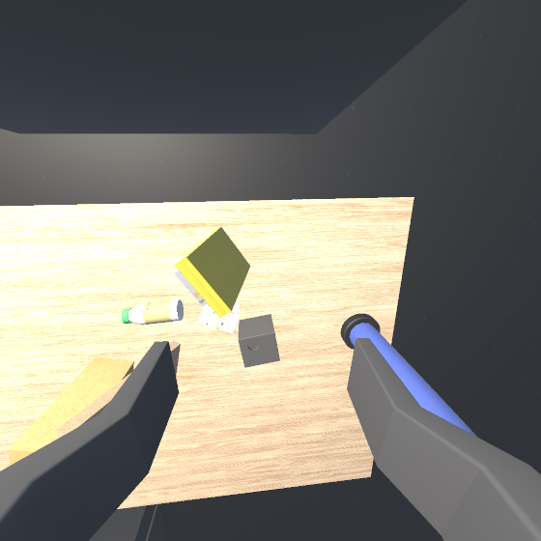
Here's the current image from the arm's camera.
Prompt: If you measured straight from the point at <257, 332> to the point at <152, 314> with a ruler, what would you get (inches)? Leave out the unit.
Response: 8.3

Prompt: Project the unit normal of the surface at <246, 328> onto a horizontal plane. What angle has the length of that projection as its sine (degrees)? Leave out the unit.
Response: 90

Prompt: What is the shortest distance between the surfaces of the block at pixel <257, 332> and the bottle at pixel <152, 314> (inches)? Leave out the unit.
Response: 4.7

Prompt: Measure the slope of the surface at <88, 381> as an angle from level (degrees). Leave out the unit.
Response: 90

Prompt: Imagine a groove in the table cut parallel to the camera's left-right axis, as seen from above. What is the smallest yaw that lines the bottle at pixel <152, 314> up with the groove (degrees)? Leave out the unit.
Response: 5

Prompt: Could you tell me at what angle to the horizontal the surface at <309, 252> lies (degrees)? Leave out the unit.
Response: 0

